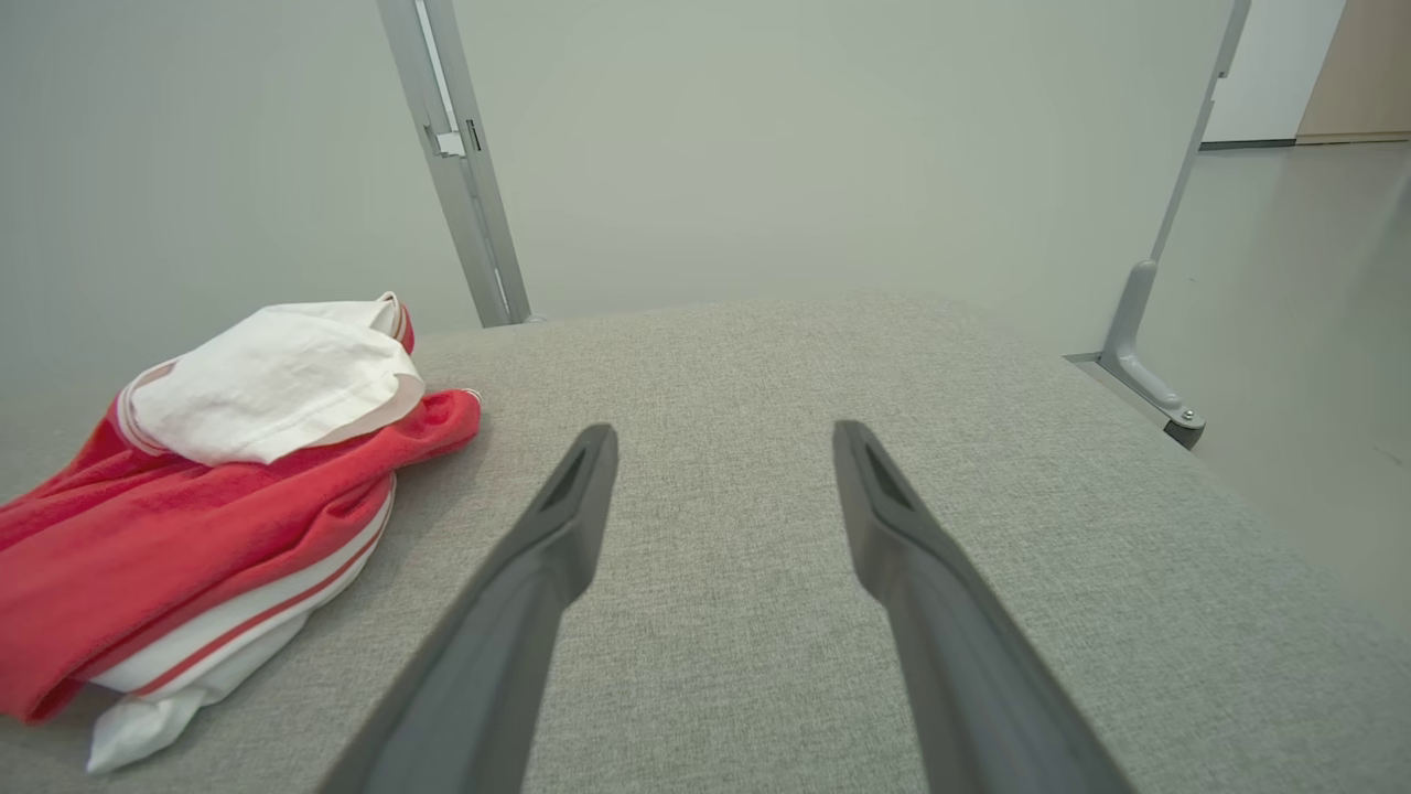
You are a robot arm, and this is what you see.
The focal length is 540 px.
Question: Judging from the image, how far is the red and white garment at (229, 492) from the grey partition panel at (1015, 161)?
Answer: roughly 0.902 m

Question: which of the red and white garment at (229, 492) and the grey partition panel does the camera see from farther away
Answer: the grey partition panel

